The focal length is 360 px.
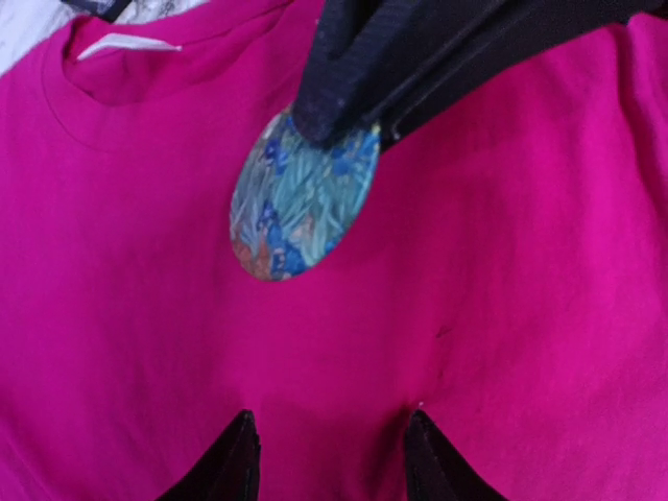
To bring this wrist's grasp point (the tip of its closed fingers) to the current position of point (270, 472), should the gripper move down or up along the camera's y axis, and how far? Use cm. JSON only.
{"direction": "down", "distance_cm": 2.0}

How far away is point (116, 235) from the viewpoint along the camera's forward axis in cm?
11.6

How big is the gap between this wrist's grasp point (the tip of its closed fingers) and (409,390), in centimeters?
2.5

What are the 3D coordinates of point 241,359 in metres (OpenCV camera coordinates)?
(-0.028, 0.035, 0.104)

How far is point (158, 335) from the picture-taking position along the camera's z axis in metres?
0.109

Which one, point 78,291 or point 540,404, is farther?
point 78,291

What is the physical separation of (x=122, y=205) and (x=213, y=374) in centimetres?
7.0

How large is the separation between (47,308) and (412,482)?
0.154 meters

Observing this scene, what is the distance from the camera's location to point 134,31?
0.129 meters

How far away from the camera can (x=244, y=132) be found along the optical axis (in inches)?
4.42

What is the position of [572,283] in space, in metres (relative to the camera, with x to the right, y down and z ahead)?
(0.074, 0.012, 0.091)

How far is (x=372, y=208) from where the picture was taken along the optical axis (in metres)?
0.103

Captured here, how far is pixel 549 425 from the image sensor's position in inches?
3.41

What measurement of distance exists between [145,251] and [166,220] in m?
0.013

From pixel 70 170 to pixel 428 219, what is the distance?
146mm

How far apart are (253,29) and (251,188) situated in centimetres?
8.2

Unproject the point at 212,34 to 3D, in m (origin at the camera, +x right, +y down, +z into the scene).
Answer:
(-0.048, -0.085, 0.121)

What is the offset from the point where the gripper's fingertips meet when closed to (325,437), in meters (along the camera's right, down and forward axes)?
(-0.002, 0.006, 0.004)

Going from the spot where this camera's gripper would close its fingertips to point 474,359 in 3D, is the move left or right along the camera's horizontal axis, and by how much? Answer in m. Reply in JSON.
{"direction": "right", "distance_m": 0.041}

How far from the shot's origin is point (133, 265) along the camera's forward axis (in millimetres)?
114

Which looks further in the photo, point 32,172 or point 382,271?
point 32,172

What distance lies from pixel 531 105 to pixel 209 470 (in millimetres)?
137

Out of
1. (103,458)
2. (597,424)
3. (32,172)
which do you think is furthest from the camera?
(32,172)

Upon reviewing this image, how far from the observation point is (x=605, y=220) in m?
0.091

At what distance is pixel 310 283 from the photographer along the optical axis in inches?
4.06

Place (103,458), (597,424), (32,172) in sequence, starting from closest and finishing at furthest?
(597,424), (103,458), (32,172)
